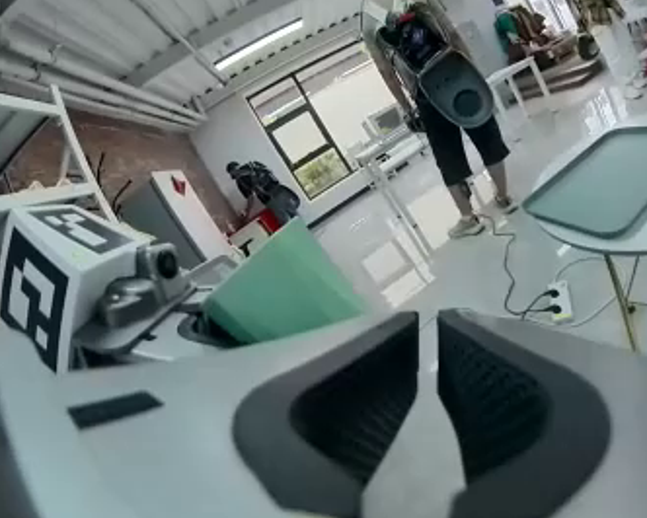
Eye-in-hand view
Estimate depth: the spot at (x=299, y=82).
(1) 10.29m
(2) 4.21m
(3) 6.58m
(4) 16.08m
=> (2) 4.21m
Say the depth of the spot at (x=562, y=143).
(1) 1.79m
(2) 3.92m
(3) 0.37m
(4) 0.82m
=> (1) 1.79m
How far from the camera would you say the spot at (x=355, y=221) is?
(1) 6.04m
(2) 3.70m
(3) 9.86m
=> (2) 3.70m
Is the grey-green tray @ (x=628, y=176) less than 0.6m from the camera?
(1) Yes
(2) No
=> (1) Yes
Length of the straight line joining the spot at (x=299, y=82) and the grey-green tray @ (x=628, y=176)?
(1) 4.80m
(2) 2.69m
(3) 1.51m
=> (1) 4.80m
